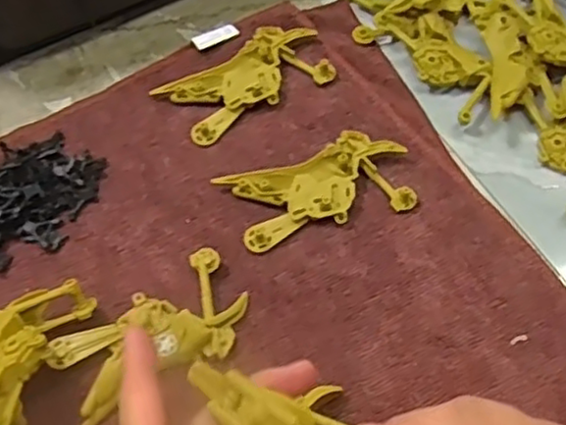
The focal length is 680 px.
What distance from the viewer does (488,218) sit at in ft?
1.240

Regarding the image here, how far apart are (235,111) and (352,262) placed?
0.117 m

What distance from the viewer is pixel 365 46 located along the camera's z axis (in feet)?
1.442

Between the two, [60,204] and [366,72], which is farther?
[366,72]

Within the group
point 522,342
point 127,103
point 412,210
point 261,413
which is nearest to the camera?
point 261,413

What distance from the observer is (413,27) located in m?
0.439

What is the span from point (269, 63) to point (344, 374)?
0.649 feet

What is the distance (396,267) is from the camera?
0.367 meters

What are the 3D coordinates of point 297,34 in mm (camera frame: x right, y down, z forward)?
(9, -113, 433)

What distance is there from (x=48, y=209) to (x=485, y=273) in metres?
0.241

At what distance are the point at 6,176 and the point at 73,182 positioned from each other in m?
0.036

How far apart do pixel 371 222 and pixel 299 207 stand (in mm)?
41

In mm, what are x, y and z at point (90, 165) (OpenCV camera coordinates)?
(-112, -27, 393)

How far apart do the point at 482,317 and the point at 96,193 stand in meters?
0.222

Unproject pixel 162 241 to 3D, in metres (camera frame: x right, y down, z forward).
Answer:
(-0.067, 0.016, 0.374)

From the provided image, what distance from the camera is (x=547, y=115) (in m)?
0.407

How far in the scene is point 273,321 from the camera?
1.156ft

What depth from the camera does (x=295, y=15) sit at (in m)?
0.443

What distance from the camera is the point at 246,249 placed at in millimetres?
368

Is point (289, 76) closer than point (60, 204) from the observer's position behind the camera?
No

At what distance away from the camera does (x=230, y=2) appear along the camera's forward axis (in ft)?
1.536

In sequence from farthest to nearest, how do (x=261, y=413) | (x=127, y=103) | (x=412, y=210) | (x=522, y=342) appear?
(x=127, y=103) → (x=412, y=210) → (x=522, y=342) → (x=261, y=413)

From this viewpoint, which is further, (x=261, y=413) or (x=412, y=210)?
(x=412, y=210)
